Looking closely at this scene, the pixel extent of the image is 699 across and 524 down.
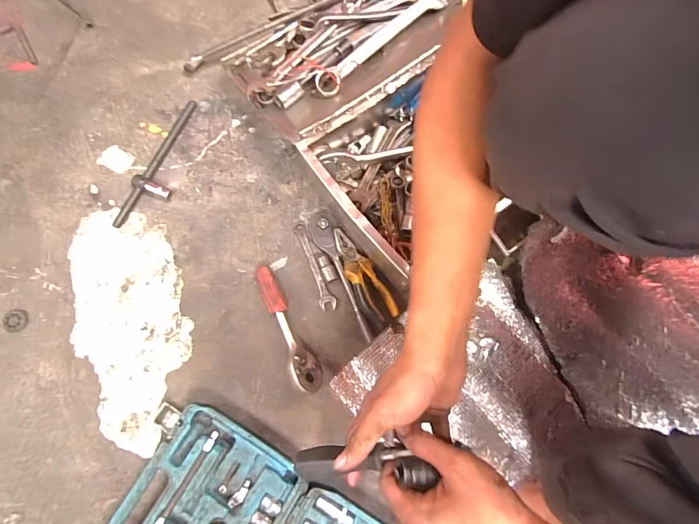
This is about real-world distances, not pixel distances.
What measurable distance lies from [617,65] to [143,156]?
0.660 metres

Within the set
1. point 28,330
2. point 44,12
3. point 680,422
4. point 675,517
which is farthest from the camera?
point 44,12

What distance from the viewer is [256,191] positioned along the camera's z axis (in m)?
0.601

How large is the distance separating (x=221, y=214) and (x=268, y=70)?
0.819 feet

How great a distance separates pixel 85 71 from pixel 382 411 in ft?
2.552

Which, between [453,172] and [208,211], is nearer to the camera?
[453,172]

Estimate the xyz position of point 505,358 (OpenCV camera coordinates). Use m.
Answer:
(0.218, 0.135, 0.510)

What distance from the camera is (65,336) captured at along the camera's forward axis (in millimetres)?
555

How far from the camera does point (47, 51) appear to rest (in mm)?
681

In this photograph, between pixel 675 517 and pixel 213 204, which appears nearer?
pixel 675 517

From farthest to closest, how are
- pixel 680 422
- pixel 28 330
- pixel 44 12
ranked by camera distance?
pixel 44 12, pixel 28 330, pixel 680 422

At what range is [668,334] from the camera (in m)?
0.519

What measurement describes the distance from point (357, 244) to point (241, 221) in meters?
0.191

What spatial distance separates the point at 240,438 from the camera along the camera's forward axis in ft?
1.600

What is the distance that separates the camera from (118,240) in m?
0.584

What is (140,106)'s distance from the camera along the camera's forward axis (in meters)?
0.642

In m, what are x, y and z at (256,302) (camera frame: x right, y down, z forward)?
(-0.143, 0.063, 0.562)

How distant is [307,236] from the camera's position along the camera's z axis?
57.6cm

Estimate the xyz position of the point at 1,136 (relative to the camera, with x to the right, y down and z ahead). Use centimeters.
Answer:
(-59.8, -21.6, 63.6)

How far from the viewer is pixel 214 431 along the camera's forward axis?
0.494 m

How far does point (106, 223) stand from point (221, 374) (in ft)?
1.020

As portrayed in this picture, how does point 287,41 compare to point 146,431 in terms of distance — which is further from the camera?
point 287,41

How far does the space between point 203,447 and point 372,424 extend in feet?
0.993
